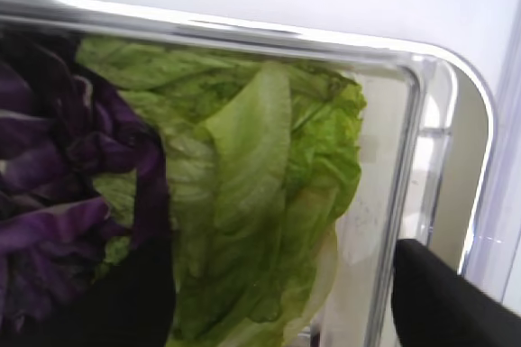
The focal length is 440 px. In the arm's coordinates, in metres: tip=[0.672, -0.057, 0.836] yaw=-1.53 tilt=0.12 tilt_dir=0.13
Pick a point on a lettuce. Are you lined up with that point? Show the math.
Lettuce: at (255, 219)
Spot straight below the gripper: (283, 235)
Gap right in the image ≈ -0.009 m
Gap up in the image ≈ 0.005 m
Image right, in the arm's axes = (cos(yaw), sin(yaw)) = (cos(-1.53), sin(-1.53)) = (0.041, -0.999)
Image up, in the arm's axes = (-sin(yaw), cos(yaw)) = (0.999, 0.041)
Move = gap right · image right + gap up · image up = -0.009 · (0.041, -0.999) + 0.005 · (0.999, 0.041) = (0.005, 0.009) m
Target = tip + move = (0.672, -0.057) + (0.005, 0.009) = (0.677, -0.048) m
Length of the move = √(0.005² + 0.009²) = 0.010 m
Lined up (within 0.02 m)? 0.010 < 0.02, so yes
